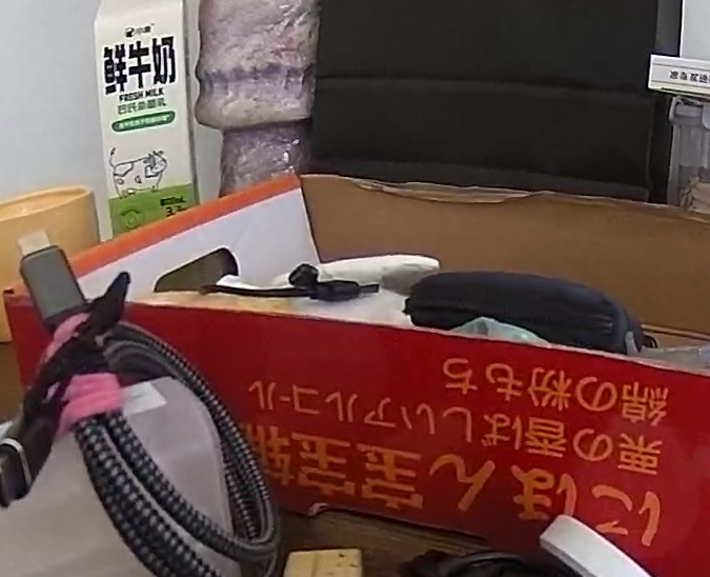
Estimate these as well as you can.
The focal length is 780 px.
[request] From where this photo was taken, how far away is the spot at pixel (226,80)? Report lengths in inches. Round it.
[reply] 24 in
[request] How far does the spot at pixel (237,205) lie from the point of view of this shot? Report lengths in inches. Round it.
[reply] 17 in
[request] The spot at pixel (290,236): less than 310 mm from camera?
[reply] no
